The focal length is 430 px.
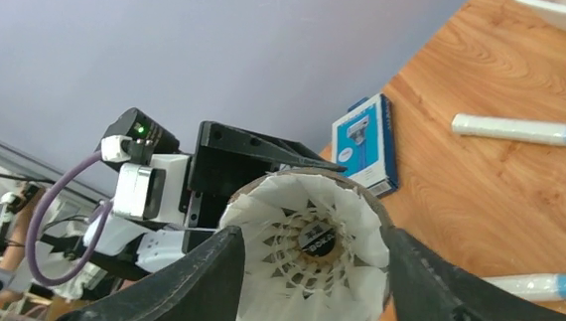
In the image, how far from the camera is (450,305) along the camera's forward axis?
78 mm

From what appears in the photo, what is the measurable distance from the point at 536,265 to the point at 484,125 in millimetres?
196

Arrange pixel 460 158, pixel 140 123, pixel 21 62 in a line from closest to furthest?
1. pixel 140 123
2. pixel 460 158
3. pixel 21 62

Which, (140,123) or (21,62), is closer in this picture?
(140,123)

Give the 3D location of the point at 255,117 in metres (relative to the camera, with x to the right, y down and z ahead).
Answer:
(-0.051, -0.082, 0.848)

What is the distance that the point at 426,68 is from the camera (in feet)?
2.39

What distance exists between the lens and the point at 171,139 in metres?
0.43

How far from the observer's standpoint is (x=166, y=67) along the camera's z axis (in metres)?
0.77

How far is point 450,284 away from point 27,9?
0.78 meters

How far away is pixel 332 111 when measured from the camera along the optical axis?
2.843 ft

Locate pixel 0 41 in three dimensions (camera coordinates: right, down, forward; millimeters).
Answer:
(-436, -184, 710)

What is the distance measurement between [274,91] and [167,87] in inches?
7.63

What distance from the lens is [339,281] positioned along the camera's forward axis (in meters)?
0.16

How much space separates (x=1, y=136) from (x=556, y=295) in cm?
86.7

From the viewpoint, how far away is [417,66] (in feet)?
2.46

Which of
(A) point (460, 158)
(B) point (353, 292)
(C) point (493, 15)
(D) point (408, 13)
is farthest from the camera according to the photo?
(D) point (408, 13)

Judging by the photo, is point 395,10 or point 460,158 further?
point 395,10

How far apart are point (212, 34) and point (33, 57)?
285 millimetres

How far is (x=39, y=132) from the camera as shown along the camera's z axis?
0.79 metres

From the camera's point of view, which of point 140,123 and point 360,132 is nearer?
point 140,123

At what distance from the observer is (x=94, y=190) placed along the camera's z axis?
2.819 feet

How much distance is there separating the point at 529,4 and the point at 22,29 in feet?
2.40

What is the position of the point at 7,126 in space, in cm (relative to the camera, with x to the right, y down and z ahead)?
(-47.2, -5.7, 77.9)
